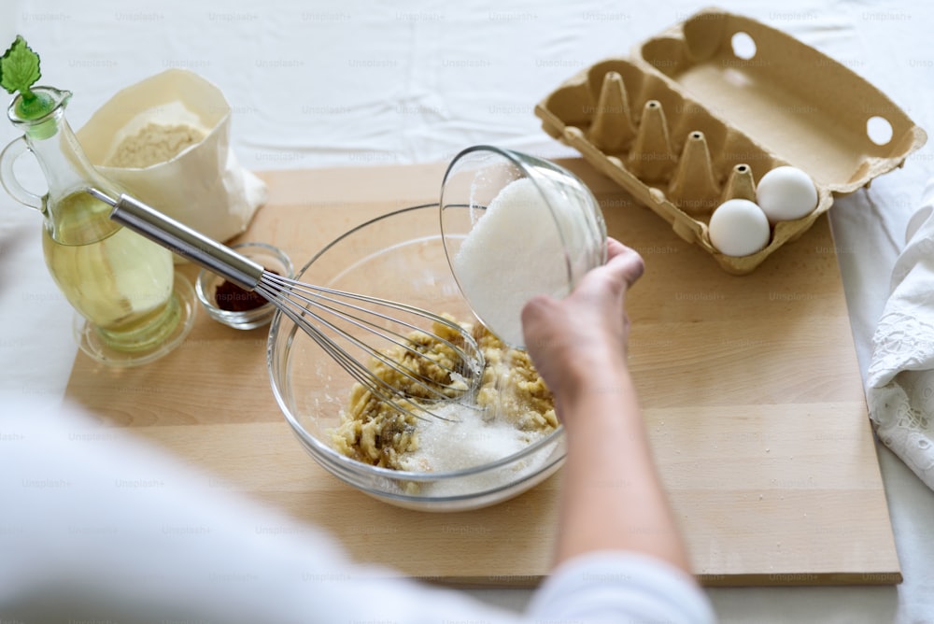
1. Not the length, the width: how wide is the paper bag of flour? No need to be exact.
Around 10 centimeters
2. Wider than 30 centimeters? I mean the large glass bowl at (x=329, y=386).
No
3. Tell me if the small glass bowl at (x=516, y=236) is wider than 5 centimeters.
Yes
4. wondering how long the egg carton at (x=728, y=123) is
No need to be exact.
Around 30 centimeters
